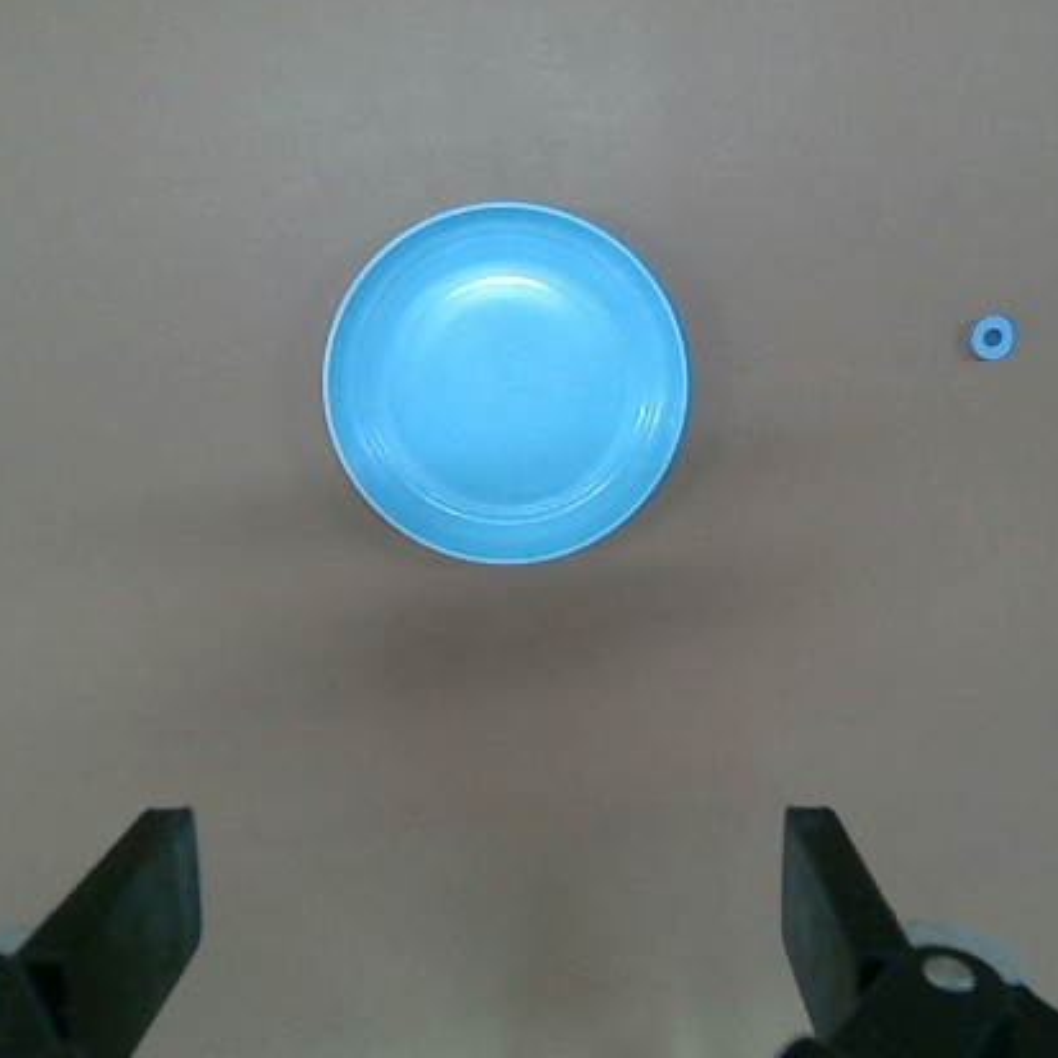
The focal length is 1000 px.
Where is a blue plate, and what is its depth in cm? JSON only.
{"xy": [505, 352], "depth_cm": 55.5}
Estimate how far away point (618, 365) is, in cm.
55.8
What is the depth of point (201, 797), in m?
0.602
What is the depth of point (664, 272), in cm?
55.7
